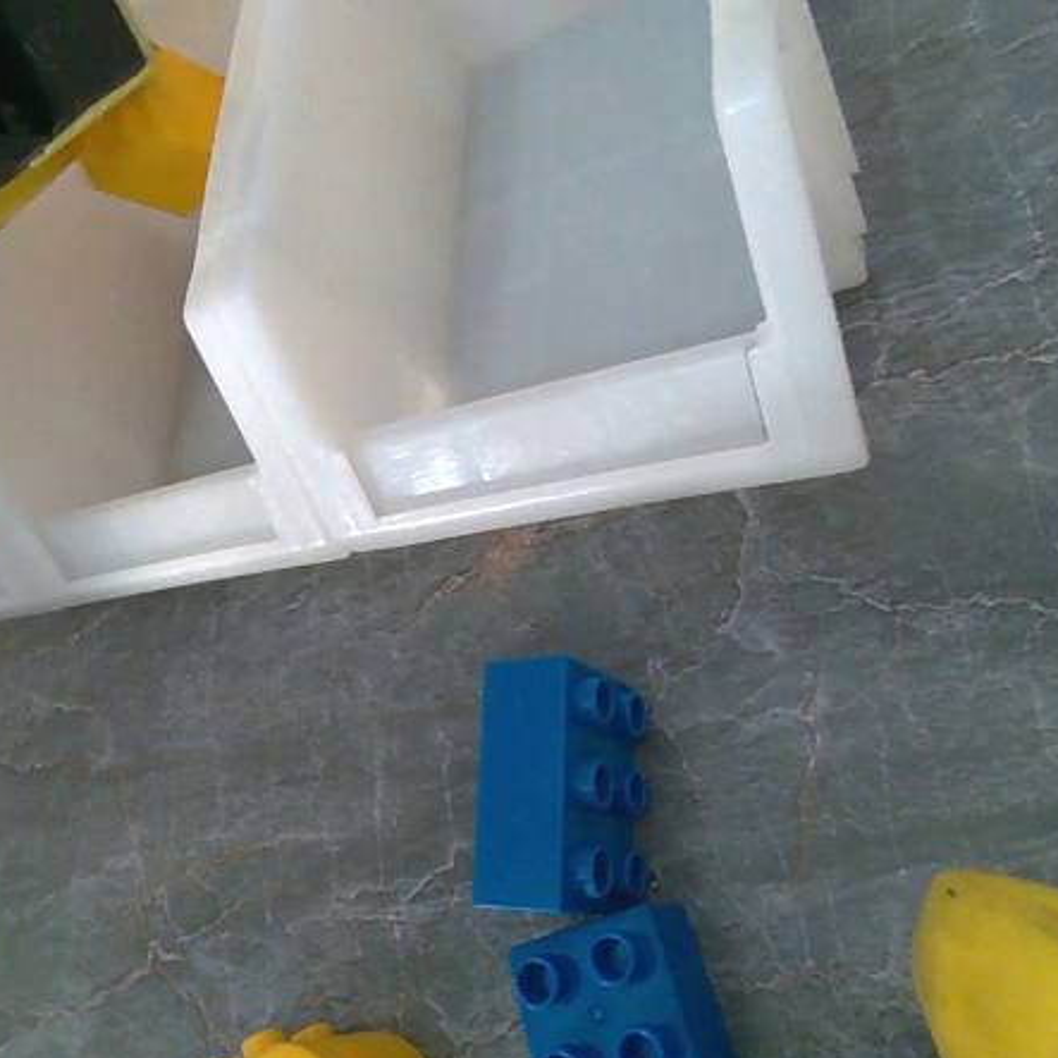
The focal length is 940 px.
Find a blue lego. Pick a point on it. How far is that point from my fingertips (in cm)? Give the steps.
Where the fingertips would meet: pixel (448, 916), depth ~ 9.3 cm
Blue lego: pixel (629, 1032), depth ~ 16.0 cm
Ahead = object depth - fingertip depth = 16.0 - 9.3 = 6.7 cm
Right of the fingertips ~ 3.2 cm
Down from the fingertips ~ 4.6 cm
Distance = sqrt(ahead**2 + right**2 + down**2) = sqrt(6.7**2 + 3.2**2 + 4.6**2) = 8.7 cm
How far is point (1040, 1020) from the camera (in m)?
0.076
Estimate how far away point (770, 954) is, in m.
0.174
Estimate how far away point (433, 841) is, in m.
0.223
